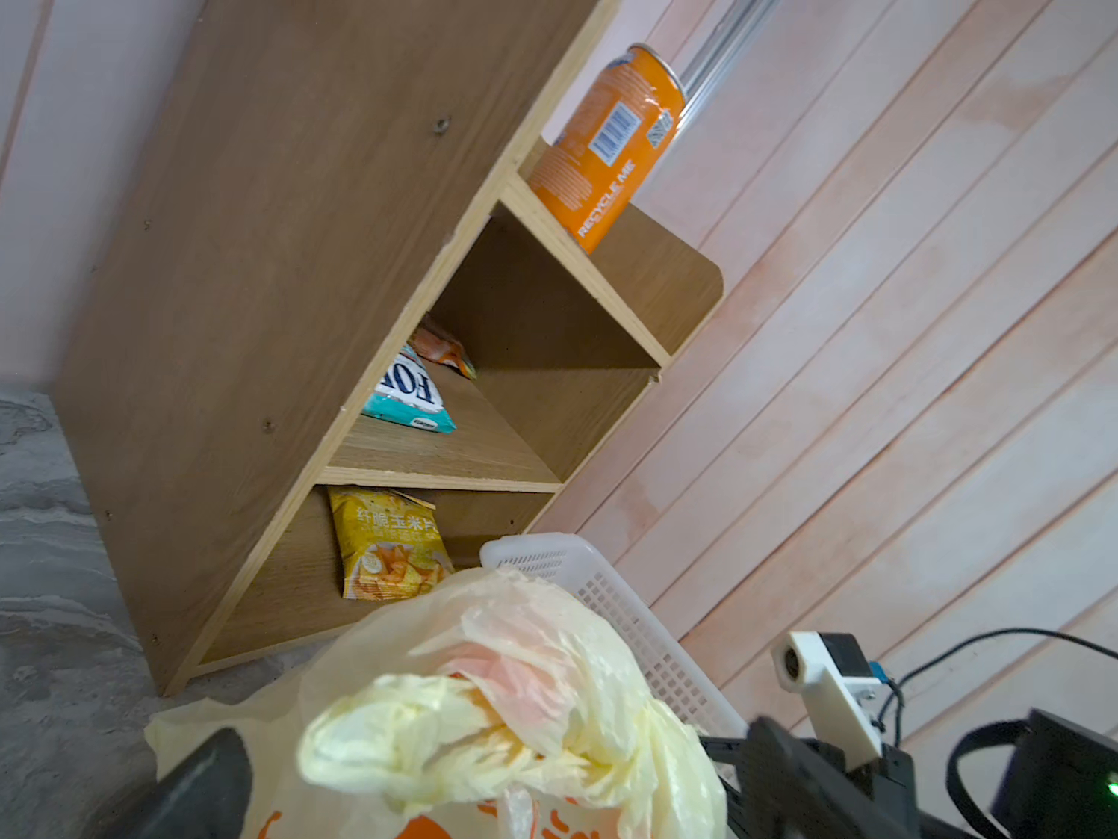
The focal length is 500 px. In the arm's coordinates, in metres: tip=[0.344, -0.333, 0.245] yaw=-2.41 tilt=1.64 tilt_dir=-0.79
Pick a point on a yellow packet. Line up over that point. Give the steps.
Yellow packet: pixel (390, 539)
Where the gripper would land: below the image
Offset right in the image ≈ 0.021 m
Offset up in the image ≈ 0.354 m
Image right, in the arm's axes = (cos(yaw), sin(yaw)) = (cos(-2.41), sin(-2.41)) = (-0.744, -0.668)
Image up, in the arm's axes = (-sin(yaw), cos(yaw)) = (0.668, -0.744)
Move = offset right * image right + offset up * image up = 0.021 * (-0.744, -0.668) + 0.354 * (0.668, -0.744) = (0.221, -0.277) m
Target = tip + move = (0.344, -0.333) + (0.221, -0.277) = (0.565, -0.610) m
Length of the move = sqrt(0.221^2 + (-0.277)^2) = 0.354 m
Lined up already (within 0.02 m)? 0.354 >= 0.02, so no
